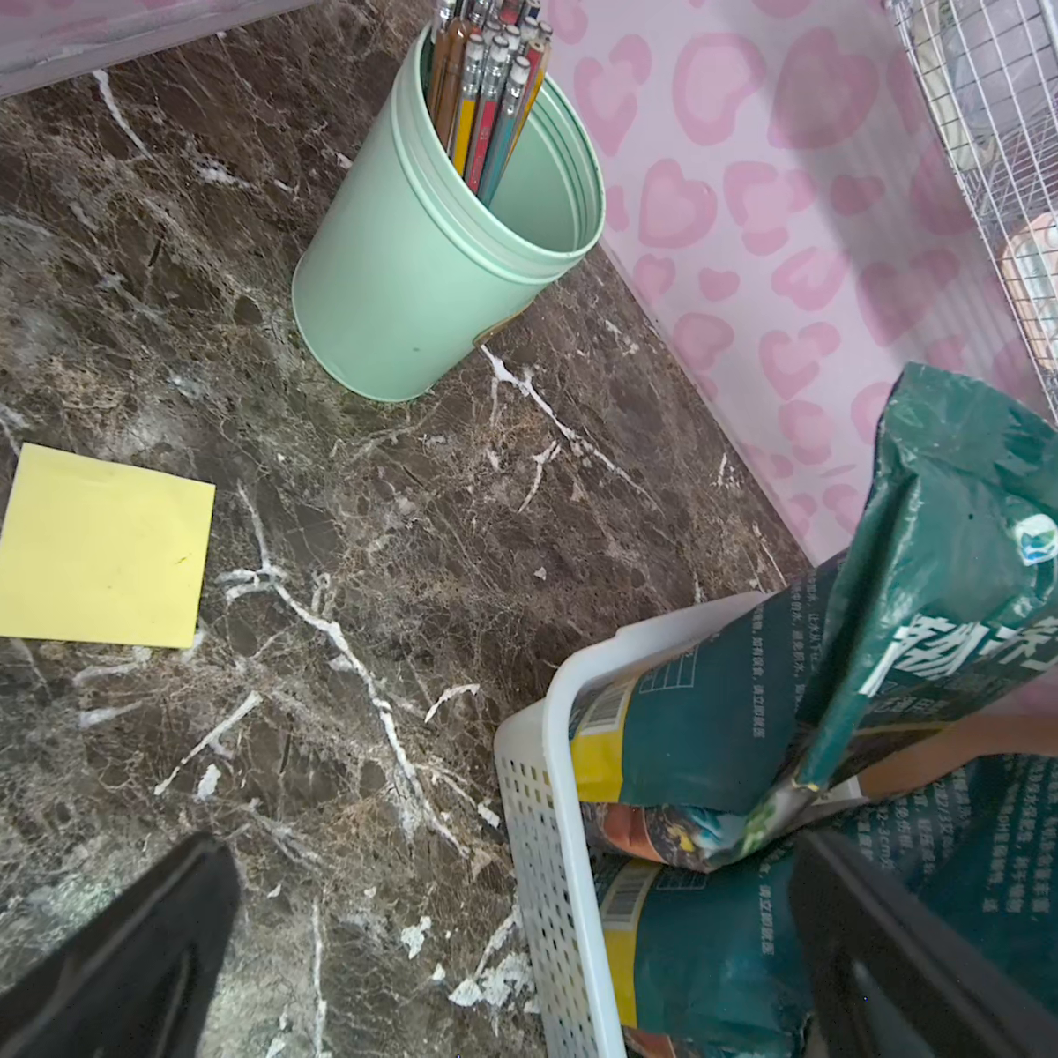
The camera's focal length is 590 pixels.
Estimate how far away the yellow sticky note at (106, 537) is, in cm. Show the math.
Actual span ≈ 7.7 cm
Edge pixels: (84, 641), (122, 463)
Span in pixels = √((122 − 84)² + (641 − 463)²) = 182 px
Distance = focal length × actual span / span in pixels = 590 × 7.7 / 182 = 25.0 cm
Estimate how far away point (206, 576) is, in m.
0.294
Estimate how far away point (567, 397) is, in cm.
48.2
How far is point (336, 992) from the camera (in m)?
0.288
